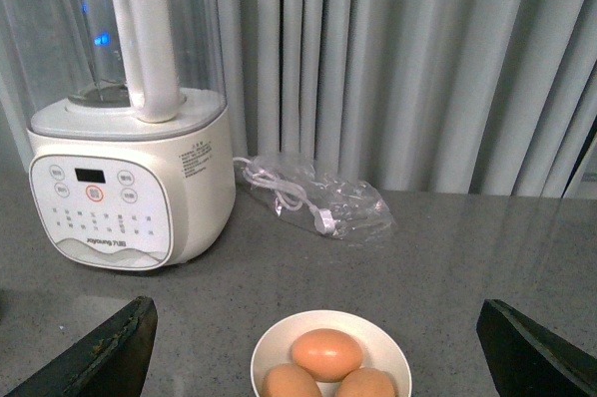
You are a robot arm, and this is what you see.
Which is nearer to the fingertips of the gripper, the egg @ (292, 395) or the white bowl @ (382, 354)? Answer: If you compare the egg @ (292, 395) and the white bowl, the one nearest the gripper jaws is the egg.
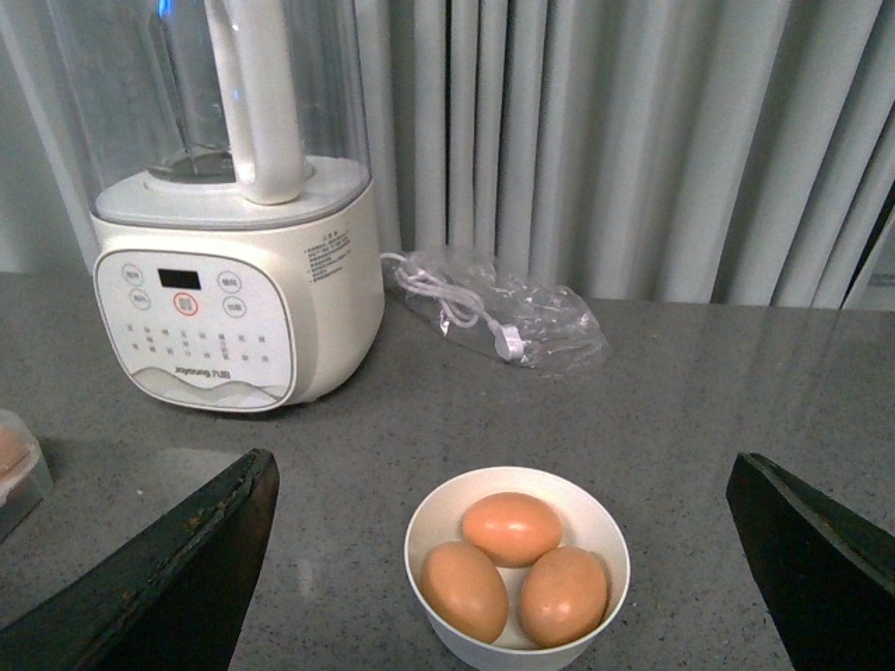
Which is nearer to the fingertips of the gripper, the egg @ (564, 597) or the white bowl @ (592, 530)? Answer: If you compare the egg @ (564, 597) and the white bowl, the one nearest the gripper jaws is the egg.
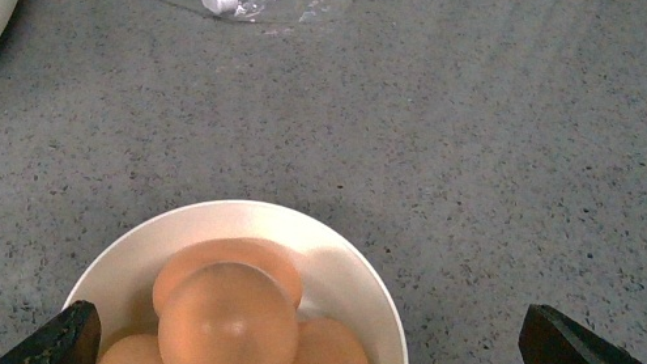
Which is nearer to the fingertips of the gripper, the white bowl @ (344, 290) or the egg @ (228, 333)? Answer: If you compare the white bowl and the egg @ (228, 333), the one nearest the gripper jaws is the egg.
